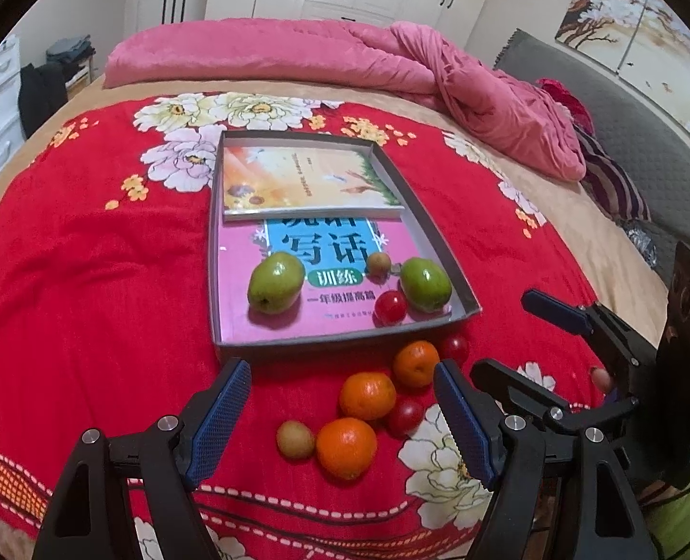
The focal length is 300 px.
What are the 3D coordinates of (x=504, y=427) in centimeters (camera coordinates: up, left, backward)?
(-4.4, -4.8, -7.2)

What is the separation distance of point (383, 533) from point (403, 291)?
0.207 m

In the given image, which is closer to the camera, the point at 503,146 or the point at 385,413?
the point at 385,413

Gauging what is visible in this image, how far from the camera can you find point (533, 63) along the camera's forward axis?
1.263 m

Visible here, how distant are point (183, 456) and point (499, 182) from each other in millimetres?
584

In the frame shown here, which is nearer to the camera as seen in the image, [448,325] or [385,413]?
[385,413]

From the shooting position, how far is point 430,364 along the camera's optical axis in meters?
0.217

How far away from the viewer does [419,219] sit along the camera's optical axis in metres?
0.333

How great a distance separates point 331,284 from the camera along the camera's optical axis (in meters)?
0.262

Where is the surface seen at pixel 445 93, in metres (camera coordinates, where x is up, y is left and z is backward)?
(0.521, -0.280, -0.671)

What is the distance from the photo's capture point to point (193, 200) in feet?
0.904

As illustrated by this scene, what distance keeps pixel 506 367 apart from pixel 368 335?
102 mm

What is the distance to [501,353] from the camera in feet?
0.863

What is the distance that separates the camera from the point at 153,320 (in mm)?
198

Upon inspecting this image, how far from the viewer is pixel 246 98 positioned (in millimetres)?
439

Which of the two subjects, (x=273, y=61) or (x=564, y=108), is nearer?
(x=273, y=61)

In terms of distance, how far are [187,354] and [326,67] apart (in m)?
0.714

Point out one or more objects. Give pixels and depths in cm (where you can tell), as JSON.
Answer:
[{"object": "pink book", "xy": [240, 263], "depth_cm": 24.9}, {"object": "red tomato", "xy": [391, 307], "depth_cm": 23.6}, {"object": "tray", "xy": [440, 240], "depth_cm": 30.4}, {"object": "blanket", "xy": [86, 268]}]
